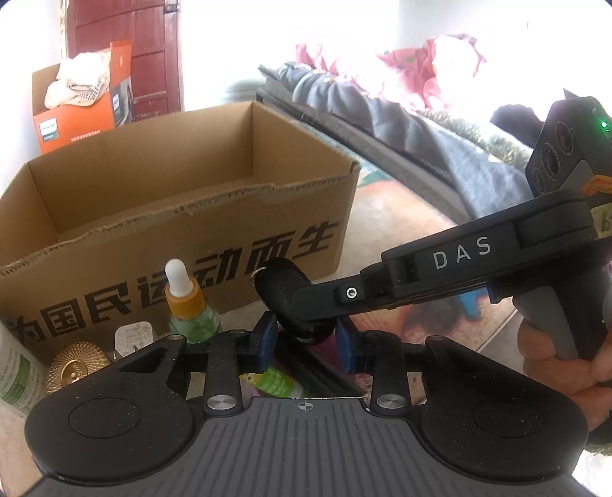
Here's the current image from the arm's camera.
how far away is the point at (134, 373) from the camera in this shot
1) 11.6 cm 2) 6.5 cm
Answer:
2
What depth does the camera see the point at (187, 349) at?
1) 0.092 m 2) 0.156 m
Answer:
1
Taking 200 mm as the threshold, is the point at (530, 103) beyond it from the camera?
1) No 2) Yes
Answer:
2
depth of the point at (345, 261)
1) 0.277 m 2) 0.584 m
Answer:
1
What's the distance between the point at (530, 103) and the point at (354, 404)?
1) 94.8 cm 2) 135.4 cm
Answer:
1
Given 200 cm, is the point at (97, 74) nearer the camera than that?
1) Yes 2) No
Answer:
1
